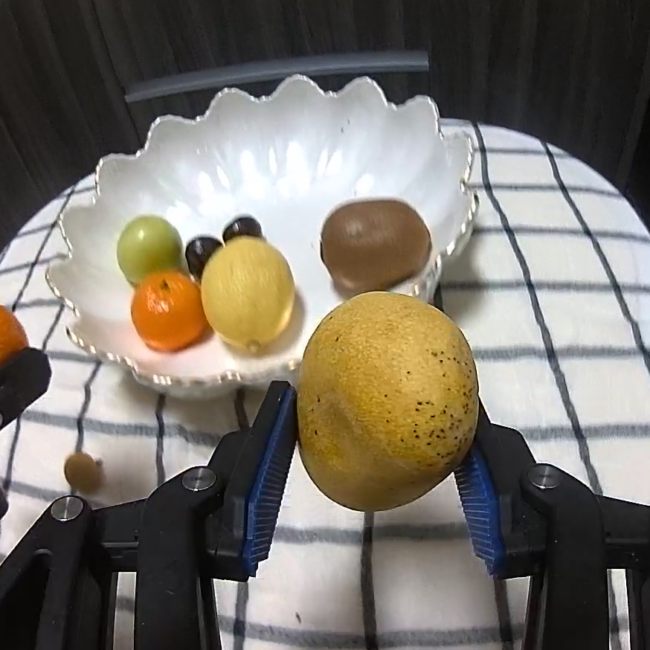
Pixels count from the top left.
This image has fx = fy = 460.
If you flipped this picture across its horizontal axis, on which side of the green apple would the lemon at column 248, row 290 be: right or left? right
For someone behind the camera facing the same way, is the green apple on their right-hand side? no
